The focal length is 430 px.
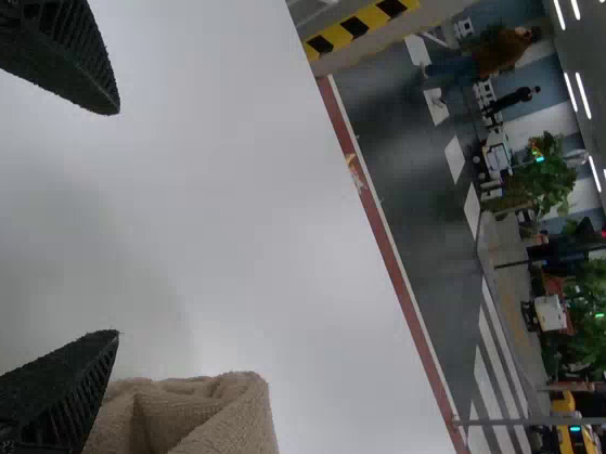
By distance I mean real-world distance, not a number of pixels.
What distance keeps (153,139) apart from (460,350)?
4.486m

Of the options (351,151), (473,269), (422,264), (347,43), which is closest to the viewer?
(347,43)

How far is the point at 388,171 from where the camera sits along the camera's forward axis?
3.729 metres

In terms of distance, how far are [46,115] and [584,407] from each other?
10.537 m

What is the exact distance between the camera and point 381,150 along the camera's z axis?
370.2cm

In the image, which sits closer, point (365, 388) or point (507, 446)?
point (365, 388)

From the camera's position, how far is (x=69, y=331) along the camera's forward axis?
0.718 feet

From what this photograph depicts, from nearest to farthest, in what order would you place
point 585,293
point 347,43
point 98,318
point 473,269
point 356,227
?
point 98,318 → point 356,227 → point 347,43 → point 473,269 → point 585,293

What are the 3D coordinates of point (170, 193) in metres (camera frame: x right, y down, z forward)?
(-0.096, -0.024, 0.305)

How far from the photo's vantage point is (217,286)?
32.3 cm

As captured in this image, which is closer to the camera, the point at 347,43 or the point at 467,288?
the point at 347,43

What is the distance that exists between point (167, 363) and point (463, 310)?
16.271 ft

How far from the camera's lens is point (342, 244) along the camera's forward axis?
52.4 centimetres

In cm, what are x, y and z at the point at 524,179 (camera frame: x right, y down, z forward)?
(447.2, -96.9, 870.6)

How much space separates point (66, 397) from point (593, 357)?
11.801 meters

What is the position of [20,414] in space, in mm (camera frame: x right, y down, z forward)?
(-78, 52, 114)

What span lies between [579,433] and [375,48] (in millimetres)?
6311

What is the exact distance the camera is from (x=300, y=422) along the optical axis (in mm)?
369

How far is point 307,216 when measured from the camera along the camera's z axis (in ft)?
1.538

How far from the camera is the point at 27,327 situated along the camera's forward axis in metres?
0.201

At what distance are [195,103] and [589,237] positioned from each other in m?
7.035

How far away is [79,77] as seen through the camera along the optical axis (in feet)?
0.470

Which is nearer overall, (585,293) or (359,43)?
(359,43)
